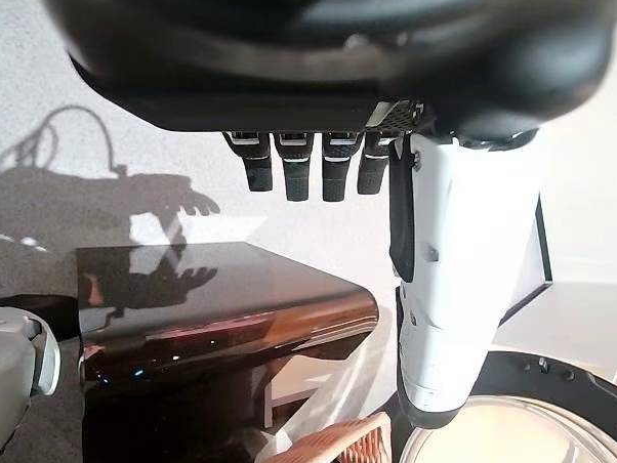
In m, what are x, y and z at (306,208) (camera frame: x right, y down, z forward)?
(-0.005, -0.055, 0.772)

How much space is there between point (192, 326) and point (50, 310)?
1.094 ft

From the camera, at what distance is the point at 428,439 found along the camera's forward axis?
47.0 cm

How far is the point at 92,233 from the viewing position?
1.755 feet

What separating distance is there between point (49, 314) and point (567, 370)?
0.70m

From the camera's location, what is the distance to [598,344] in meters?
0.99

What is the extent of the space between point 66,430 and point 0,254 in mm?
280

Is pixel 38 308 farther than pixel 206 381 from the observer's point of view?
Yes

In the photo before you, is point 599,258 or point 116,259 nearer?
point 116,259

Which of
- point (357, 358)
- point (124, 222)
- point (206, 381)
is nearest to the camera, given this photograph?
point (206, 381)

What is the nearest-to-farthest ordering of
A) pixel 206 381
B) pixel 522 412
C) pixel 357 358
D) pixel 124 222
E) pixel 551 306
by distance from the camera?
pixel 206 381
pixel 522 412
pixel 124 222
pixel 357 358
pixel 551 306

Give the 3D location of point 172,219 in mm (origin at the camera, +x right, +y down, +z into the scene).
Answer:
(-248, -22, 603)

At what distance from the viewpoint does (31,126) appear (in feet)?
1.63

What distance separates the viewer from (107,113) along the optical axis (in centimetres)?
54.7

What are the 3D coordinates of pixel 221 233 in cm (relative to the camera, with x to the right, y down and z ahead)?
(-17.3, 0.2, 65.7)

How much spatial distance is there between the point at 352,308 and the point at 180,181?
1.381 feet

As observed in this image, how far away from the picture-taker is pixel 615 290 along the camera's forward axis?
130.9cm

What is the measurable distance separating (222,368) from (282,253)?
0.47 metres

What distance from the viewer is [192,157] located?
622 mm

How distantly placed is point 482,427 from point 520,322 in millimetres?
951

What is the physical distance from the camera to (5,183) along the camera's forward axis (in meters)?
0.48

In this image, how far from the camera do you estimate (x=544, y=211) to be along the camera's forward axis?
147.2 centimetres

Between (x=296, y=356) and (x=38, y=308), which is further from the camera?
(x=38, y=308)
